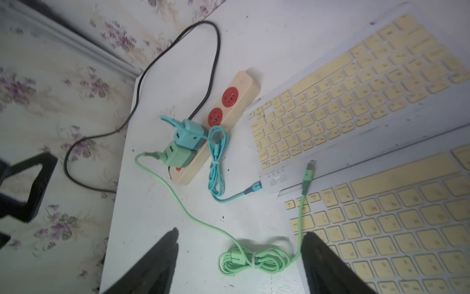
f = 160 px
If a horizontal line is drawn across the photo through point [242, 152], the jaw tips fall below it.
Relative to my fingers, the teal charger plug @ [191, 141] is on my left.
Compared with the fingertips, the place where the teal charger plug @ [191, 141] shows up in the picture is higher.
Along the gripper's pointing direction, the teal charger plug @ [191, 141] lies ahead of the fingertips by 8.3 inches.
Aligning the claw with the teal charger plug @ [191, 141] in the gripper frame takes 3.3 inches left and 1.6 inches down.
